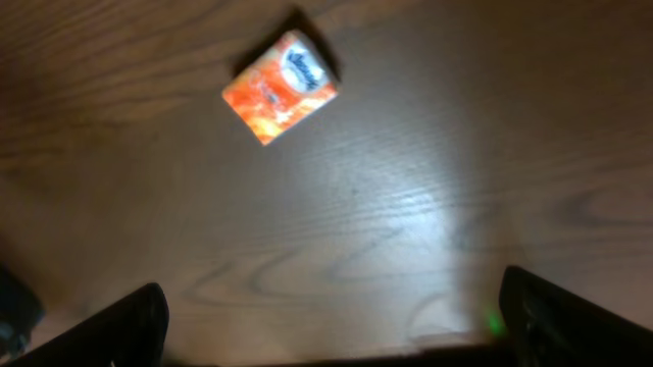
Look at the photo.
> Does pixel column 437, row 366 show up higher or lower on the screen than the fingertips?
lower
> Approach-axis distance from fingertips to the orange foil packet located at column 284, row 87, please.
6.7 inches
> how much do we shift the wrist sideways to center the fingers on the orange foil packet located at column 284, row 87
1.2 inches to the left
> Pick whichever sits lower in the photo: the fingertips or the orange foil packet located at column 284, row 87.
the fingertips
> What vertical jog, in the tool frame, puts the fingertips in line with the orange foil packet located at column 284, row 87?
1.4 inches up
